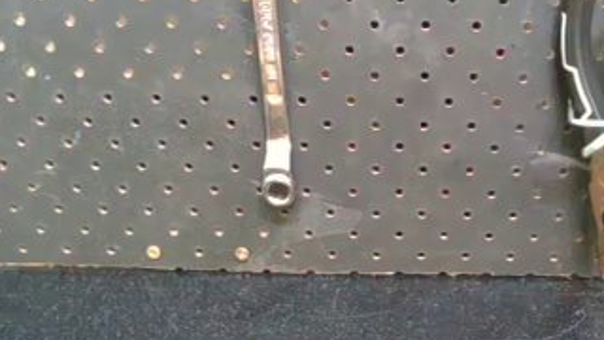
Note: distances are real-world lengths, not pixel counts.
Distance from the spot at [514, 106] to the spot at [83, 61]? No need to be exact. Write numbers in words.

Nine inches

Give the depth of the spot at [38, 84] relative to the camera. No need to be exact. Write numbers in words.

Fourteen inches

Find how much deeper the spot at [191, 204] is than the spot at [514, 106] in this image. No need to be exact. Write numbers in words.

Two inches

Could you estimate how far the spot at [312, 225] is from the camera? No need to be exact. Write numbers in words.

Fourteen inches

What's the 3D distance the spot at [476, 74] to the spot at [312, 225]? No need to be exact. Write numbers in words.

Five inches

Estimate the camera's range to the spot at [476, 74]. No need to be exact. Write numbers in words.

Twelve inches

